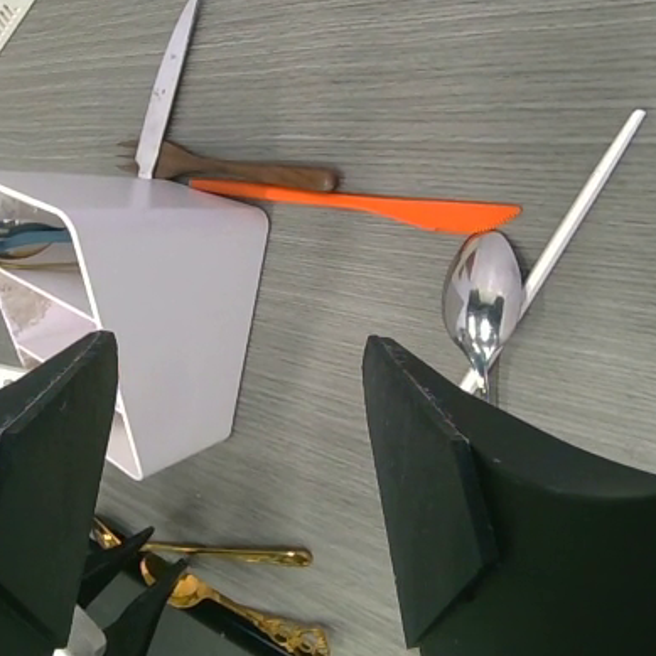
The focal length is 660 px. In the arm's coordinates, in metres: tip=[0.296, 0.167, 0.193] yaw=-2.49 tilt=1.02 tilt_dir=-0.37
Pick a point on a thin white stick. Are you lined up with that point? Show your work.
Thin white stick: pixel (611, 159)
Going straight down, the gripper lands at: (500, 288)
Offset right in the image: about 0.040 m
Offset up in the image: about 0.052 m
Image right, in the arm's axes = (cos(yaw), sin(yaw)) = (cos(-2.49), sin(-2.49)) = (-0.795, -0.606)
Image up, in the arm's axes = (-sin(yaw), cos(yaw)) = (0.606, -0.795)
Move = offset right * image right + offset up * image up = 0.040 * (-0.795, -0.606) + 0.052 * (0.606, -0.795) = (0.000, -0.066) m
Target = tip + move = (0.296, 0.167) + (0.000, -0.066) = (0.296, 0.101) m
Distance to move = sqrt(0.000^2 + (-0.066)^2) = 0.066 m
Lined up (within 0.02 m)? 0.066 >= 0.02, so no
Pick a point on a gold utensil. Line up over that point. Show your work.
Gold utensil: pixel (304, 643)
Going straight down, the gripper lands at: (500, 288)
Offset right in the image: about -0.105 m
Offset up in the image: about -0.208 m
Image right, in the arm's axes = (cos(yaw), sin(yaw)) = (cos(-2.49), sin(-2.49)) = (-0.795, -0.606)
Image up, in the arm's axes = (-sin(yaw), cos(yaw)) = (0.606, -0.795)
Move = offset right * image right + offset up * image up = -0.105 * (-0.795, -0.606) + (-0.208) * (0.606, -0.795) = (-0.043, 0.229) m
Target = tip + move = (0.296, 0.167) + (-0.043, 0.229) = (0.253, 0.396) m
Distance to move = sqrt((-0.043)^2 + 0.229^2) = 0.233 m
Lined up already (within 0.02 m)? 0.233 >= 0.02, so no
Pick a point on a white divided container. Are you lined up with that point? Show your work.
White divided container: pixel (162, 268)
Going straight down, the gripper lands at: (500, 288)
Offset right in the image: about -0.127 m
Offset up in the image: about 0.005 m
Image right, in the arm's axes = (cos(yaw), sin(yaw)) = (cos(-2.49), sin(-2.49)) = (-0.795, -0.606)
Image up, in the arm's axes = (-sin(yaw), cos(yaw)) = (0.606, -0.795)
Move = offset right * image right + offset up * image up = -0.127 * (-0.795, -0.606) + 0.005 * (0.606, -0.795) = (0.104, 0.073) m
Target = tip + move = (0.296, 0.167) + (0.104, 0.073) = (0.400, 0.240) m
Distance to move = sqrt(0.104^2 + 0.073^2) = 0.127 m
Lined up (within 0.02 m)? 0.127 >= 0.02, so no
